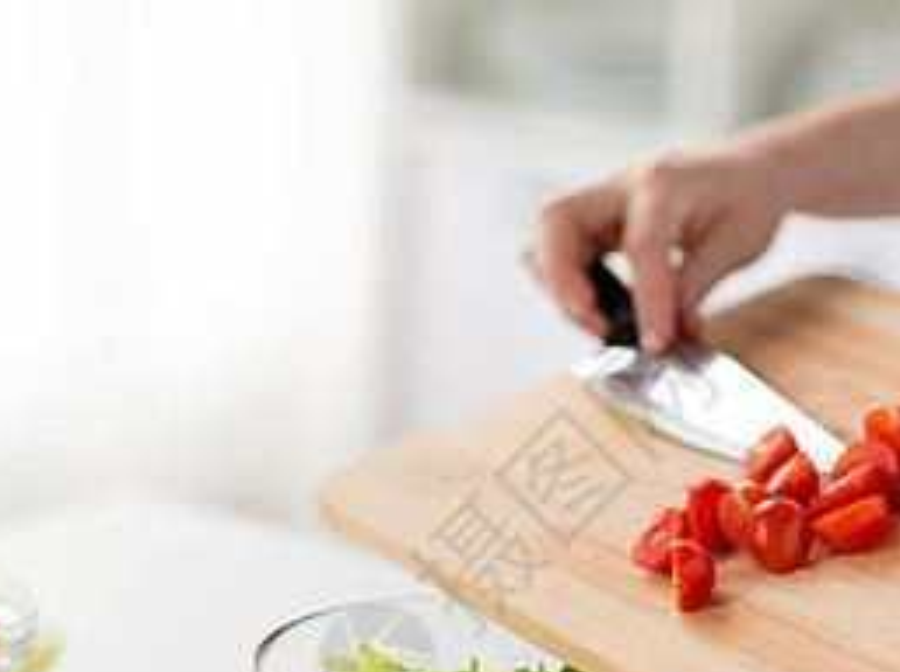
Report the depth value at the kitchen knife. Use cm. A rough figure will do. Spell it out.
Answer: one hundred fifty-four centimetres
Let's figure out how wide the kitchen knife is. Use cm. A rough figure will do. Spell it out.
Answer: four centimetres
